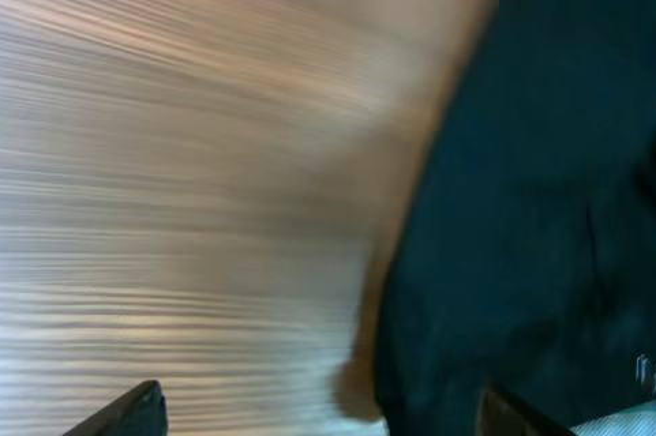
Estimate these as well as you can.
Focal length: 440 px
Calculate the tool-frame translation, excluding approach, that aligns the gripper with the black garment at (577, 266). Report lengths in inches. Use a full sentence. The in-plane displacement from the gripper axis to the black garment at (577, 266) amounts to 7.6 in right and 3.6 in down.
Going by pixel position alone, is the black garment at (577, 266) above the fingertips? Yes.
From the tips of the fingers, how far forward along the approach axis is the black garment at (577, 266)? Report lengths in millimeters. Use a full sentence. The gripper's remaining advance to be level with the black garment at (577, 266) is 227 mm.
